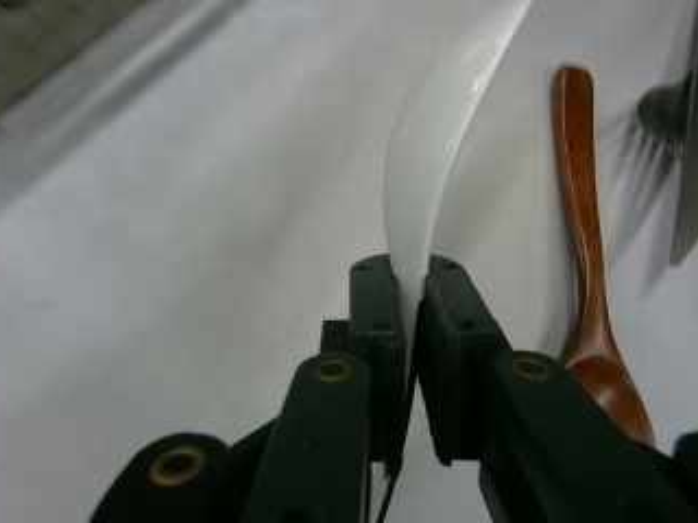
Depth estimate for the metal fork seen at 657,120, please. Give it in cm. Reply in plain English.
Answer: Looks like 19.0 cm.
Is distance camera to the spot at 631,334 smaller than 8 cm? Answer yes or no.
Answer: no
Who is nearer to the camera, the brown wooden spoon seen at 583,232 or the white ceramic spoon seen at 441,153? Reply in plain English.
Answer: The nearer one is the white ceramic spoon.
